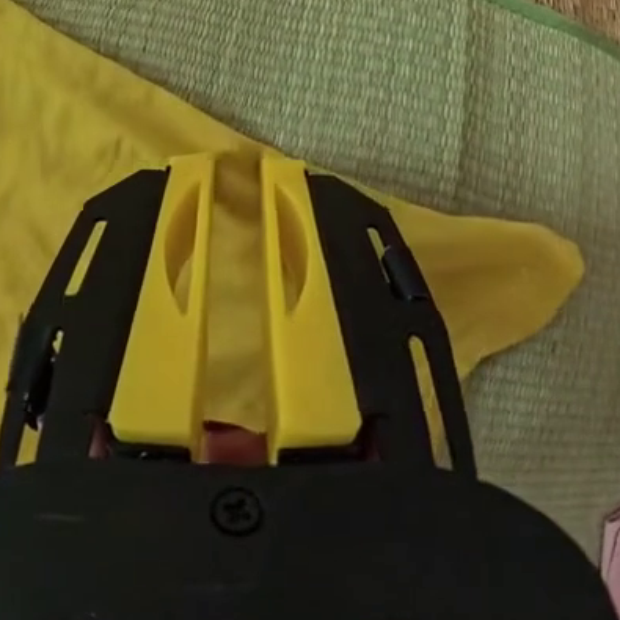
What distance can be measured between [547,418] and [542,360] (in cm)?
3.8

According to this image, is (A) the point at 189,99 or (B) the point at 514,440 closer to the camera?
(A) the point at 189,99

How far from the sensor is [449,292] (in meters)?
0.226

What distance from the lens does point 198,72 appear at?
0.208 meters

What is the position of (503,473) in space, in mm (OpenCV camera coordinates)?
(115, 103, 254)

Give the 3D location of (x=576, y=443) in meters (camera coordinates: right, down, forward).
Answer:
(0.171, 0.096, 0.262)

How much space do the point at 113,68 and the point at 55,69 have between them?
1.41 inches

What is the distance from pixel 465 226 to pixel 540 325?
0.081 meters

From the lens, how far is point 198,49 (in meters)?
0.206

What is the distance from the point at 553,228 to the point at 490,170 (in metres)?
0.055

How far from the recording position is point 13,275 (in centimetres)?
19.8

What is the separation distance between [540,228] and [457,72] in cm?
10.0

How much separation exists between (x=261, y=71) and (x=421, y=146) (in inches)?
3.86

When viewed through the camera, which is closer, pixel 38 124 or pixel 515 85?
pixel 38 124

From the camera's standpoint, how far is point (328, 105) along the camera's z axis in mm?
218

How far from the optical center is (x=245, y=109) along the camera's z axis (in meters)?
0.214

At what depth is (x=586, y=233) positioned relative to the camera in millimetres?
249

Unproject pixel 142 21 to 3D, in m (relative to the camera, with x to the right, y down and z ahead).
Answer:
(-0.095, -0.161, 0.198)

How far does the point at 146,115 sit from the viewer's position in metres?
0.199

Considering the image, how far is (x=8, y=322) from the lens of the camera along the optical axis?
20.0 cm
